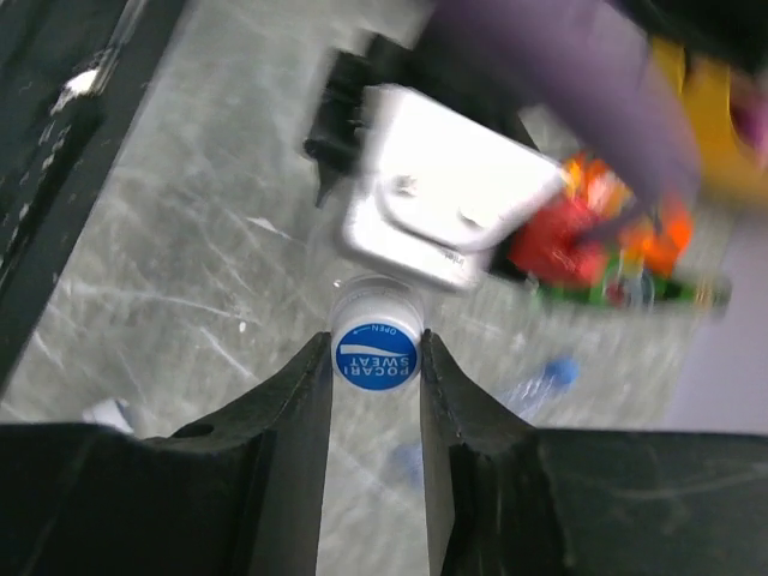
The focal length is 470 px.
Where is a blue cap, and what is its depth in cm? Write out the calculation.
Position in the image: (561, 371)
Edge pixels: (551, 381), (573, 359)
Size in pixels = √((573 − 551)² + (381 − 359)²) = 31 px
Real size ≈ 3.7 cm
Depth = focal length × real size ÷ size in pixels = 470 × 3.7 ÷ 31 = 56.1 cm
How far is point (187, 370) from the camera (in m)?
0.380
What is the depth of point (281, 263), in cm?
40.0
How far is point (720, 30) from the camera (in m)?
0.127
